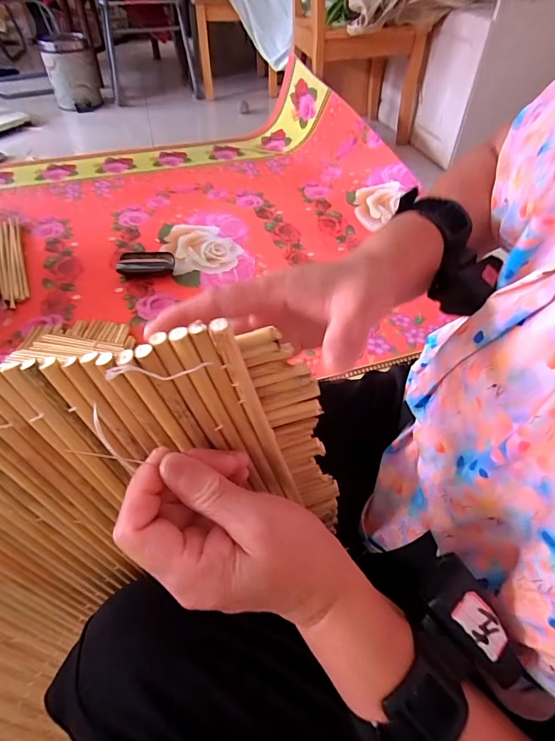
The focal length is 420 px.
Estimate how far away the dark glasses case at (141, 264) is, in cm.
120.6
